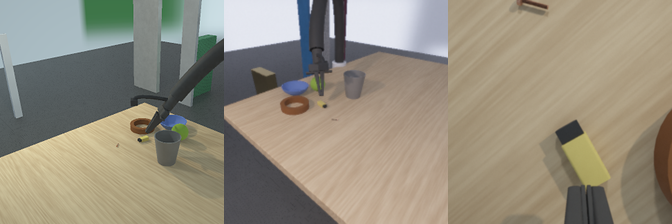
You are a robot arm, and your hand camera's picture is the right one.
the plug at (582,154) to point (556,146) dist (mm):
24
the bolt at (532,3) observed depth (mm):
152
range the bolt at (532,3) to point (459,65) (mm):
67
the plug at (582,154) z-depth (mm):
143
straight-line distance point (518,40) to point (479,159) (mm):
89
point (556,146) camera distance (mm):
159
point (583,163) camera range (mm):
143
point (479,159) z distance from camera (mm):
163
